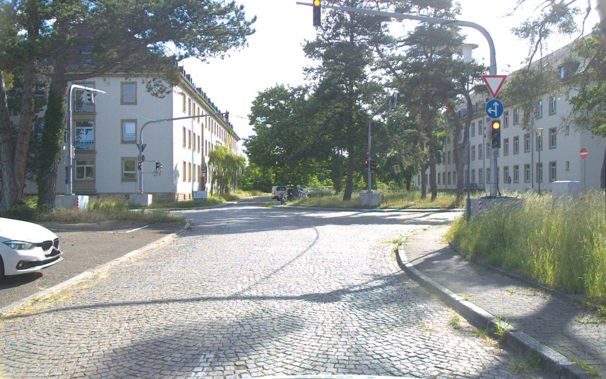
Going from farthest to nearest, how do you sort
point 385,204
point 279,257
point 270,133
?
1. point 270,133
2. point 385,204
3. point 279,257

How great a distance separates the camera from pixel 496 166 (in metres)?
71.1

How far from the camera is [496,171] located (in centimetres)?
7127

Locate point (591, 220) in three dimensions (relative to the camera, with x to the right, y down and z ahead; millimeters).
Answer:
(4133, 471, 7413)

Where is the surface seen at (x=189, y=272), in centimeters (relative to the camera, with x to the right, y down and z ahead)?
(-220, 153, 950)

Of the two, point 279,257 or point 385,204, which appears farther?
point 385,204

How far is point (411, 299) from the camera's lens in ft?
24.2

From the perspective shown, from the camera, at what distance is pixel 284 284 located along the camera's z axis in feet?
27.3

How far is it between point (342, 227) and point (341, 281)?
36.7 ft

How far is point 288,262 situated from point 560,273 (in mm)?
5196

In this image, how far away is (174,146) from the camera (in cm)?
4946

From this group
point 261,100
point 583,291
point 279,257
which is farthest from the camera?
point 261,100

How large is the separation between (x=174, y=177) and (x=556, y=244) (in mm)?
44448

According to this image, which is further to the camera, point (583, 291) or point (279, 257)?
point (279, 257)

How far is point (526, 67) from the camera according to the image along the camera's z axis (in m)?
19.8

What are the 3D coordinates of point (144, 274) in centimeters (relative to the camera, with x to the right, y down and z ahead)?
(-303, 155, 941)

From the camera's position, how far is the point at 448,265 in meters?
9.82

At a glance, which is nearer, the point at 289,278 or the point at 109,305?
the point at 109,305

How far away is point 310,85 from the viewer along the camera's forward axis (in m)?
46.3

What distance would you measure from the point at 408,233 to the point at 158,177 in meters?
36.4

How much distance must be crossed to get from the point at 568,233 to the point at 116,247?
35.5ft

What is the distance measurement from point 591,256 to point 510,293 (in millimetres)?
1211

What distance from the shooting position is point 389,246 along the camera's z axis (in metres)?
14.2
